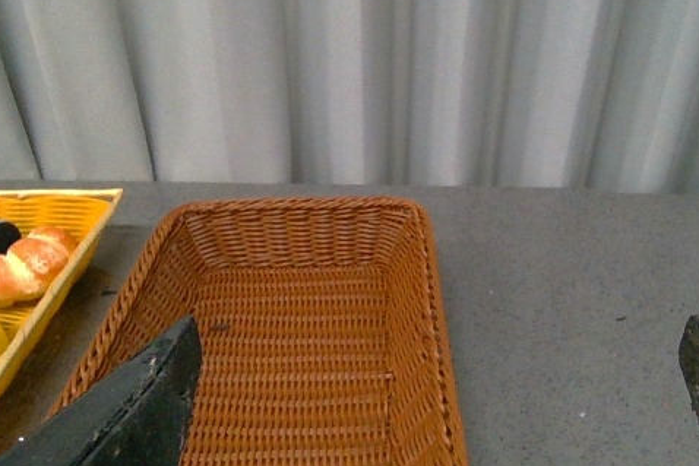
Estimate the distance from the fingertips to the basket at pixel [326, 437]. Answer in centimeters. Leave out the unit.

32.1

